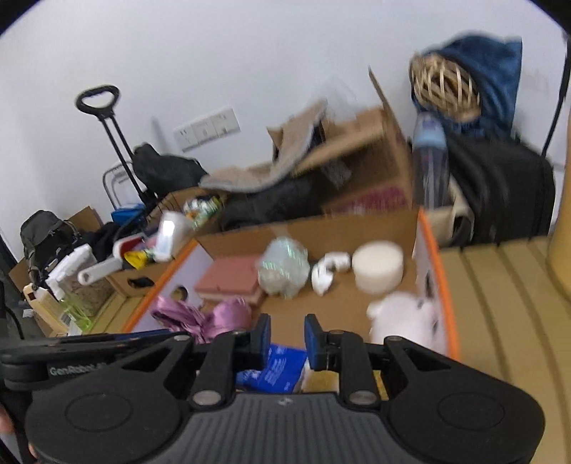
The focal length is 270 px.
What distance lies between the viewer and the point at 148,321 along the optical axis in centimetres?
28.9

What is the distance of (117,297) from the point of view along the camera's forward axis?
48.4 centimetres

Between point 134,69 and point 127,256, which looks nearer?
point 127,256

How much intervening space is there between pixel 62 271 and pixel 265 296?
43.7 centimetres

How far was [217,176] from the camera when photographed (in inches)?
20.67

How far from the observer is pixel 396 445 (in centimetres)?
3.9

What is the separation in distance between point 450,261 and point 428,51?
0.602m

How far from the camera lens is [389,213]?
291 millimetres

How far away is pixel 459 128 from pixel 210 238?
632mm

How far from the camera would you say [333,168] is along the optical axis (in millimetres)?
470

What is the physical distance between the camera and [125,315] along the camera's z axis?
0.420 m

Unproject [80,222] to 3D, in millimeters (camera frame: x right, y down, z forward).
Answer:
(-1173, -204, 1156)

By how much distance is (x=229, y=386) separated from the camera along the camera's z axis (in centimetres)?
6.3

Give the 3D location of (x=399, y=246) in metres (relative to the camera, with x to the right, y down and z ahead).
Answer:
(0.140, -0.015, 0.309)

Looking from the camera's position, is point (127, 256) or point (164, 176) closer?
point (127, 256)

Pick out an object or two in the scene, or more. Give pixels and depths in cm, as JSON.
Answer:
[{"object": "blue packet", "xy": [274, 367], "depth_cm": 22.3}]

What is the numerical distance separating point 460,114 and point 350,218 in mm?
512
